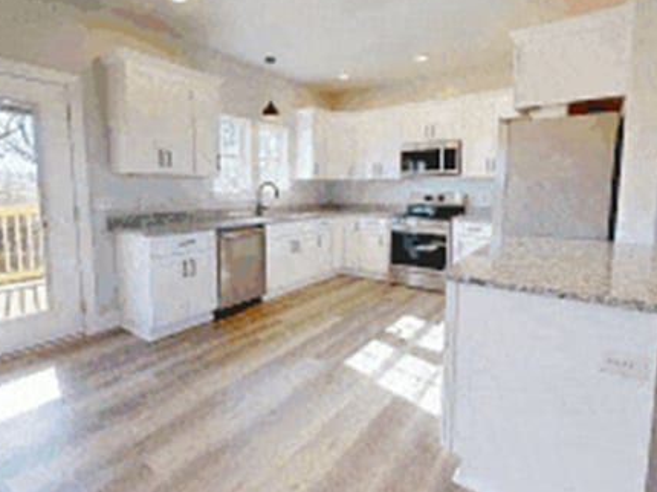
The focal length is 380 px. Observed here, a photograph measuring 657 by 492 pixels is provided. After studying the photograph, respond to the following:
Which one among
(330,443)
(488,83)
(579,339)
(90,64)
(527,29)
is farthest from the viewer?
(488,83)

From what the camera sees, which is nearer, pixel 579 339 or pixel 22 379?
pixel 579 339

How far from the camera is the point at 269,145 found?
488 centimetres

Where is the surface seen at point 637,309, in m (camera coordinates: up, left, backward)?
(-0.19, -0.94, -1.18)

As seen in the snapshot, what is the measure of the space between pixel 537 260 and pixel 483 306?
0.43 metres

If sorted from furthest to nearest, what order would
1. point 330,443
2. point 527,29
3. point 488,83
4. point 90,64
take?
point 488,83, point 90,64, point 527,29, point 330,443

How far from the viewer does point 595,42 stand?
2.27 m

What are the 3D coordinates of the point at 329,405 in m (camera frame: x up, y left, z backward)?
(-0.92, 0.00, -2.25)

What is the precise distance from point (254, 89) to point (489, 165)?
2917 mm

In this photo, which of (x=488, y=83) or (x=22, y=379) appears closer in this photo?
(x=22, y=379)

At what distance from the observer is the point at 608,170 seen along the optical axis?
7.09 feet

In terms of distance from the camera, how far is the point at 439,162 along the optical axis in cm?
448

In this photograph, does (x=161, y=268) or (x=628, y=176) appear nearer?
(x=628, y=176)

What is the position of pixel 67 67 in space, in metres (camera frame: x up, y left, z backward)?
(1.39, 2.03, -2.78)

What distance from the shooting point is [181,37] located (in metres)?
3.50

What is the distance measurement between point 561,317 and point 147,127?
321cm

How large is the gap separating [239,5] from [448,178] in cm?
310

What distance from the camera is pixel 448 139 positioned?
14.5 ft

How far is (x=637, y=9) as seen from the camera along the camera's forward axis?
214cm

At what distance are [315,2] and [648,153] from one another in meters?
2.50

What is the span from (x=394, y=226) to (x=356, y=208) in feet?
3.78

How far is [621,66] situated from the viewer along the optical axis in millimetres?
2222

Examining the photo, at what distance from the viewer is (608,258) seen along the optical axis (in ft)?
5.81
